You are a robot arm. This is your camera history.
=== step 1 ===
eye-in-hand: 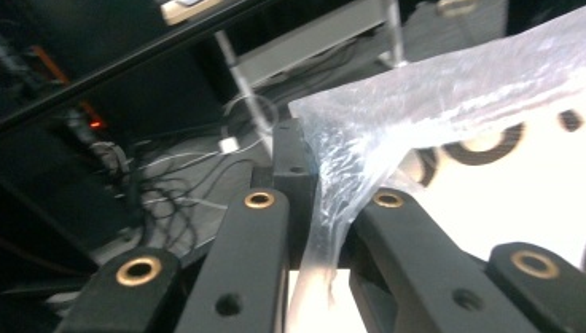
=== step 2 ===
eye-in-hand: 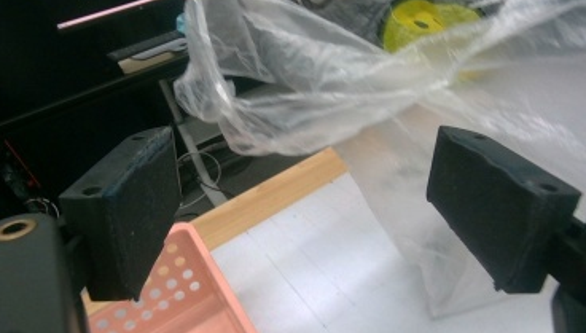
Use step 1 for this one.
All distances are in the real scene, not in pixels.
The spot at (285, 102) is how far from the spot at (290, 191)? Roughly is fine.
The distance from the spot at (290, 191) to the spot at (285, 102) is 1696 mm.
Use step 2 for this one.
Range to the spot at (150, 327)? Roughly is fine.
Looking through the camera, the spot at (150, 327) is about 286 mm away.
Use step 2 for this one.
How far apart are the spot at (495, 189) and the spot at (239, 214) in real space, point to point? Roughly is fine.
Straight-line distance, the spot at (495, 189) to the spot at (239, 214): 381 mm.
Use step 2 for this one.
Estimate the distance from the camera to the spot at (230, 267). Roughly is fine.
The spot at (230, 267) lies at roughly 344 mm from the camera.
